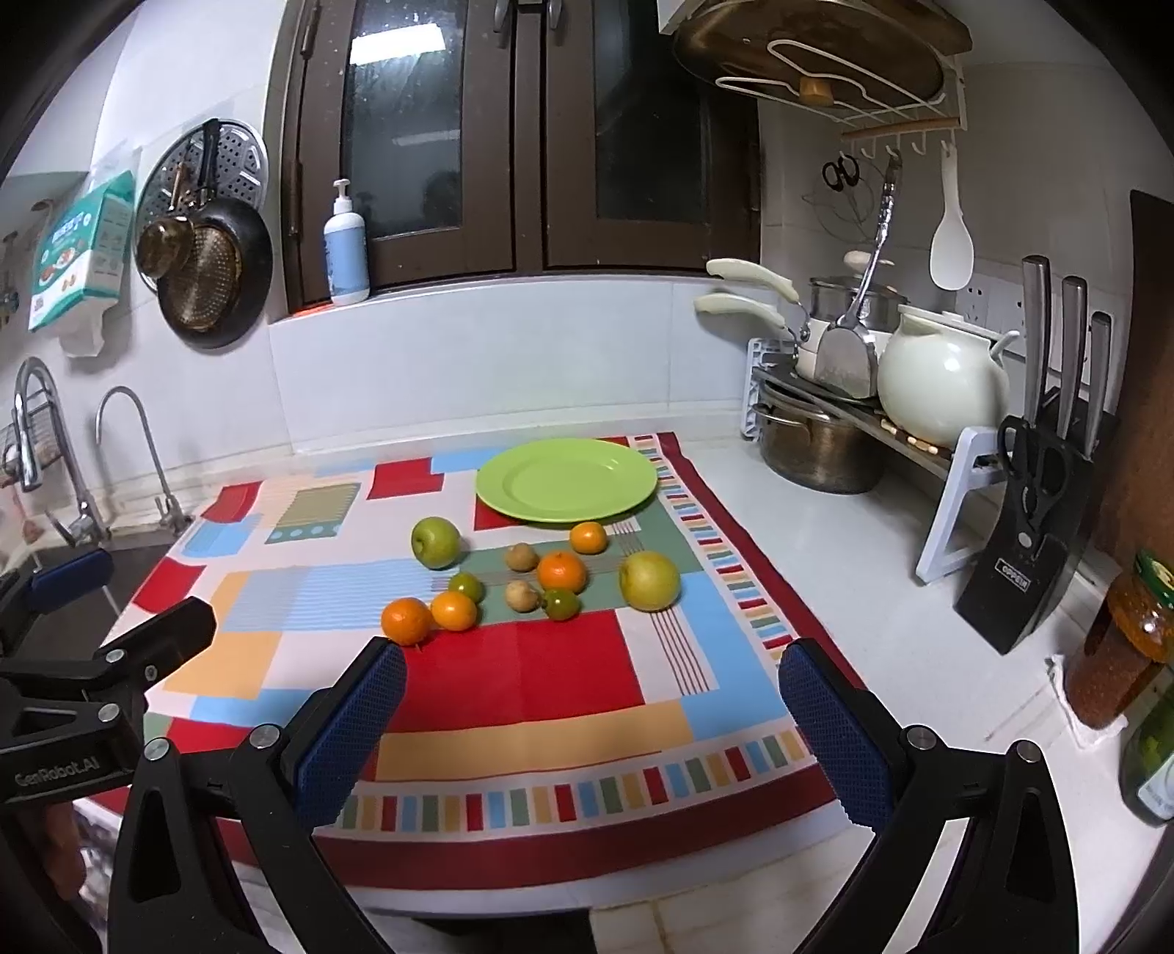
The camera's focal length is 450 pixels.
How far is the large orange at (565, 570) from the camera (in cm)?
37.8
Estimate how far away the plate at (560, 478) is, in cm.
54.5
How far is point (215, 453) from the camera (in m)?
0.55
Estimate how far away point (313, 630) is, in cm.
33.4
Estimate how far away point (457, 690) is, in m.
0.29
